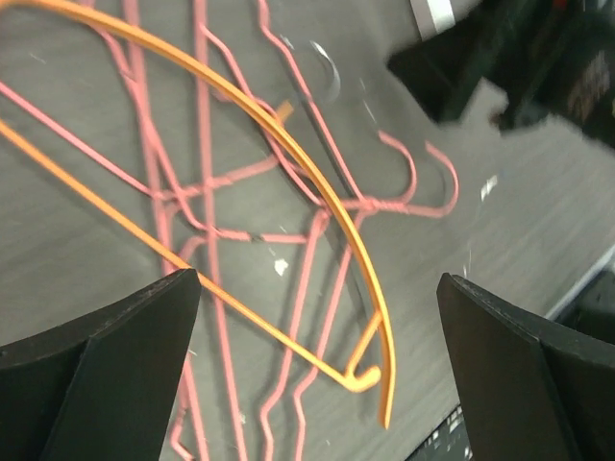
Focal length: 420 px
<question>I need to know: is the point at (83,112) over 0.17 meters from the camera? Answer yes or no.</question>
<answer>Yes.</answer>
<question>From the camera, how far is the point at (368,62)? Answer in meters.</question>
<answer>0.357</answer>
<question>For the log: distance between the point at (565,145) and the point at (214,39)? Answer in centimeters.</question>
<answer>41.0</answer>
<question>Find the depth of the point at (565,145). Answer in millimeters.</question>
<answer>473</answer>
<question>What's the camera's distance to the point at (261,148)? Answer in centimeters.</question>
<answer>30.6</answer>
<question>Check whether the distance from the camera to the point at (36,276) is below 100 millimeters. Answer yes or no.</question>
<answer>No.</answer>
